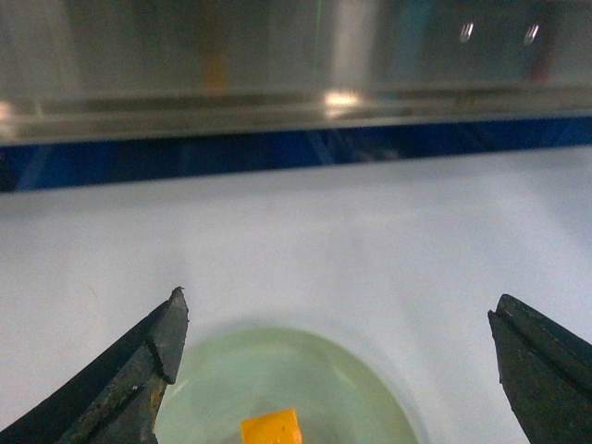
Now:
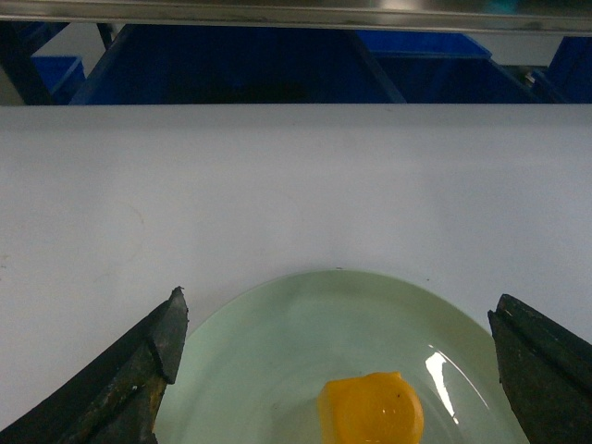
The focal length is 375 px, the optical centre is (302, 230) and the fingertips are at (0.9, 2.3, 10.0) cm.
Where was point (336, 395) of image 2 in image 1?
[247, 432]
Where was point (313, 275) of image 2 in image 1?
[236, 335]
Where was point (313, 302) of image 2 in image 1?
[237, 355]
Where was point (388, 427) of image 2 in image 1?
out of view
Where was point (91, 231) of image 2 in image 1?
[51, 309]
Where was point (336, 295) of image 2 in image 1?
[255, 349]
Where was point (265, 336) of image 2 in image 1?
[199, 386]
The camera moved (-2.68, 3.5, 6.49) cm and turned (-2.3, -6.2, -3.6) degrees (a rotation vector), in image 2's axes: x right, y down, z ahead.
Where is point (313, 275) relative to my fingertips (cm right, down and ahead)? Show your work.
In image 1: (236, 335)
Lens distortion: small
Corrected for the turn = (236, 335) rotated by (2.3, 6.2, 3.6) degrees = (272, 315)
Disparity in x = 272 - 313 = -41 px
Pixels from centre = 272 - 302 = -30 px
Depth = (focal length * move right - pixels from centre * move ahead) / disparity = (375 * (-2.68) - (-30) * 6.49) / (-41) = (-1005 - (-194.7)) / (-41) = -810.3 / (-41) = 19.8 cm
Right of the camera = (x - centre x) * depth / focal length = (313 - 302) * 19.8 / 375 = 0.6 cm
Down from the camera = (y - centre y) * depth / focal length = (275 - 230) * 19.8 / 375 = 2.4 cm
From the fingertips = (right, down, depth) - fingertips = (0.6, 2.4, 19.8) - (0.9, 2.3, 10.0) = (-0.3, 0.1, 9.8) cm
Between the fingers? no
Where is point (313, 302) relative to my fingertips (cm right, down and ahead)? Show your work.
In image 1: (237, 355)
Lens distortion: small
Corrected for the turn = (237, 355) rotated by (2.3, 6.2, 3.6) degrees = (272, 334)
Disparity in x = 272 - 313 = -41 px
Pixels from centre = 272 - 302 = -30 px
Depth = (focal length * move right - pixels from centre * move ahead) / disparity = (375 * (-2.68) - (-30) * 6.49) / (-41) = (-1005 - (-194.7)) / (-41) = -810.3 / (-41) = 19.8 cm
Right of the camera = (x - centre x) * depth / focal length = (313 - 302) * 19.8 / 375 = 0.6 cm
Down from the camera = (y - centre y) * depth / focal length = (302 - 230) * 19.8 / 375 = 3.8 cm
From the fingertips = (right, down, depth) - fingertips = (0.6, 3.8, 19.8) - (0.9, 2.3, 10.0) = (-0.3, 1.5, 9.8) cm
Between the fingers? no
